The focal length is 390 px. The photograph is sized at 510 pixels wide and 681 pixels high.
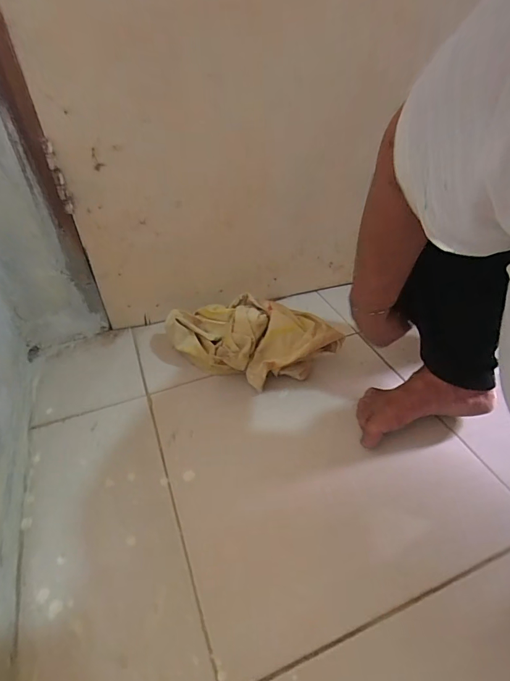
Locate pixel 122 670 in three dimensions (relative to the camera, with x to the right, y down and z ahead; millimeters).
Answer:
(-127, 316, 372)

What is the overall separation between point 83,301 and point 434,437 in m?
0.641

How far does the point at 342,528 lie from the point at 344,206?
21.86 inches

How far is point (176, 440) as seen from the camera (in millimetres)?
579

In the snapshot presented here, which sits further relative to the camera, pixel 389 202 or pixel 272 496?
pixel 272 496

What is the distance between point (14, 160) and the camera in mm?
563

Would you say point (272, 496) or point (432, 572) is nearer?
point (432, 572)

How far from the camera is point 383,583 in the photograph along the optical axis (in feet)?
1.408

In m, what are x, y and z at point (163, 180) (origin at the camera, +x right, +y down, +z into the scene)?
(-0.151, -0.265, 0.643)

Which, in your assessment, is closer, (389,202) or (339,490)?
(389,202)

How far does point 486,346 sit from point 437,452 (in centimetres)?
23.1

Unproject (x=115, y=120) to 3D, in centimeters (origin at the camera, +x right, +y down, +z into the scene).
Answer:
(-19.9, -31.4, 55.5)

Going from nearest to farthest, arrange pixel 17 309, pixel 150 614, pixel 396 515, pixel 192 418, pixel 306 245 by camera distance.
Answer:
pixel 150 614 → pixel 396 515 → pixel 192 418 → pixel 17 309 → pixel 306 245

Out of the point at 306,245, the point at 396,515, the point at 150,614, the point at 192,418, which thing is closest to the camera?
the point at 150,614

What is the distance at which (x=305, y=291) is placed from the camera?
868 mm

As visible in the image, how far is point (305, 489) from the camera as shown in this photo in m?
0.515

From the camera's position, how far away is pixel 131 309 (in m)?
0.772

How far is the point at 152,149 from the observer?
59.9 centimetres

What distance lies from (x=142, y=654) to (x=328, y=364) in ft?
1.578

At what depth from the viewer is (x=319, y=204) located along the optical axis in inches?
28.49

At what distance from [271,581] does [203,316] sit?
0.426m

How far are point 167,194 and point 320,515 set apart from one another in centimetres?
54.9

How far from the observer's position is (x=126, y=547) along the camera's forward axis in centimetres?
45.5
